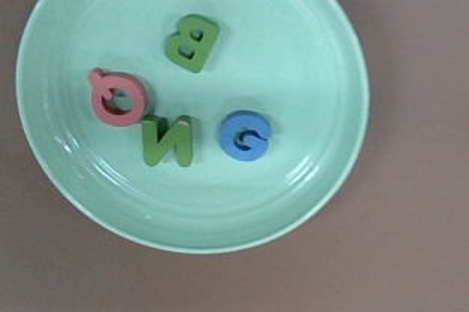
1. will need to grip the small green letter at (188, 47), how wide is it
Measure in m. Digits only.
0.022
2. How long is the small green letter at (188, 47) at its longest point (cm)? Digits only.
3.1
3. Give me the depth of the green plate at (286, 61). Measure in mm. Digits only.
343
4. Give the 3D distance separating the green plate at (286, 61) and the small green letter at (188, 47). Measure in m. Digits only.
0.057
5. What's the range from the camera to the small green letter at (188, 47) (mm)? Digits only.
337
